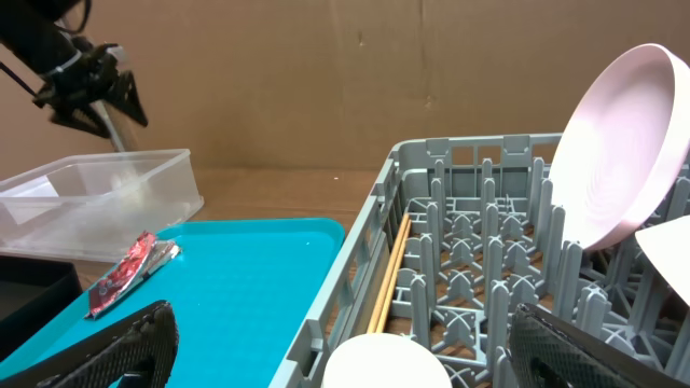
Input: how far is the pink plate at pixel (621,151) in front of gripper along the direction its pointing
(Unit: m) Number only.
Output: 0.22
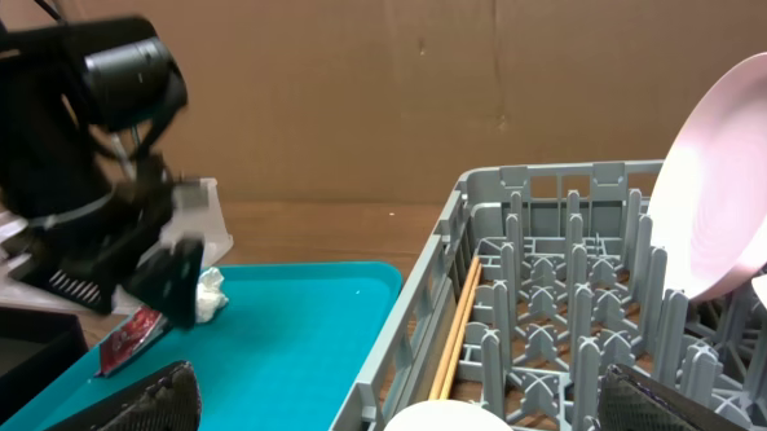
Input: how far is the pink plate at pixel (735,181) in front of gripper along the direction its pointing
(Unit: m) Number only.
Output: 0.22
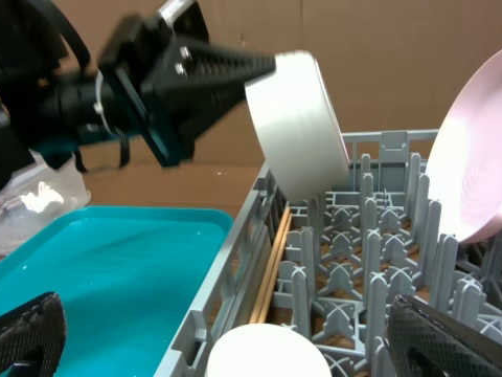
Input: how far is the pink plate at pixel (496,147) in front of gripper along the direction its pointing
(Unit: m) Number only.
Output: 0.22
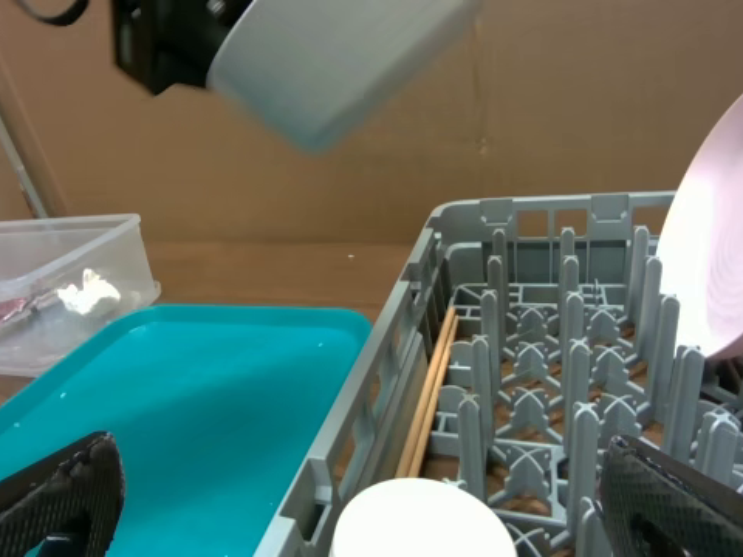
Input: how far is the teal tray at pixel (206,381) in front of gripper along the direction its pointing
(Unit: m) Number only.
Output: 0.29
